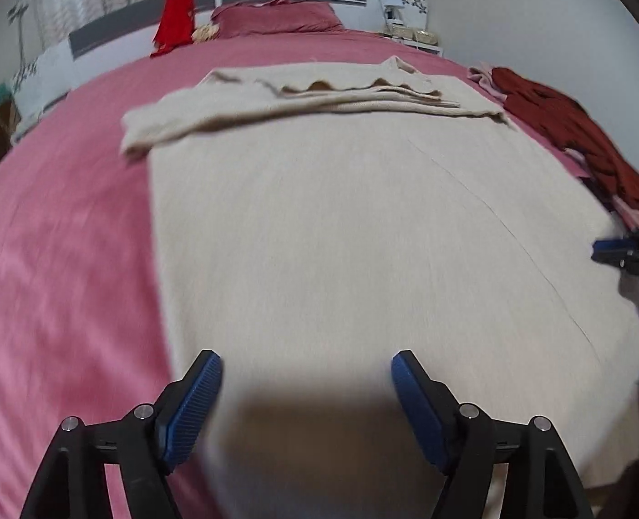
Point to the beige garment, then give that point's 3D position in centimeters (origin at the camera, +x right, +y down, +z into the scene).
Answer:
(374,244), at (3.1, -0.8, 15.6)

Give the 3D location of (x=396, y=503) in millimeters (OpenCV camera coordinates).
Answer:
(35, 102, 82)

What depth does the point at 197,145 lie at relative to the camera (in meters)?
0.198

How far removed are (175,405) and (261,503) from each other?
0.193ft

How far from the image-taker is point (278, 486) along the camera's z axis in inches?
3.34

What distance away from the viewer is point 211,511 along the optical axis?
2.92 inches

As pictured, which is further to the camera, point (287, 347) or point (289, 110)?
point (289, 110)

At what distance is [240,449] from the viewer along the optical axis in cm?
9.3

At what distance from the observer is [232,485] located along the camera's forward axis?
8.3 centimetres

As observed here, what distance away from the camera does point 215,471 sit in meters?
0.086

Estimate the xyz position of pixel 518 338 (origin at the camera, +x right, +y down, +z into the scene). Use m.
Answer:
(0.119, 0.044, 0.130)

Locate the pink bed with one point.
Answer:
(54, 267)

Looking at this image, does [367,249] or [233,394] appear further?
[367,249]

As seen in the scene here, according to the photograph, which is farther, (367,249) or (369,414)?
(367,249)

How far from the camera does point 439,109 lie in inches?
10.88

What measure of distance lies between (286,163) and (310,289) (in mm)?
99

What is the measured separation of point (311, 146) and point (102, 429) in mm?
213

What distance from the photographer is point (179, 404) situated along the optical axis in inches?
2.75

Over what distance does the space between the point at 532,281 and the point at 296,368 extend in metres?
0.169
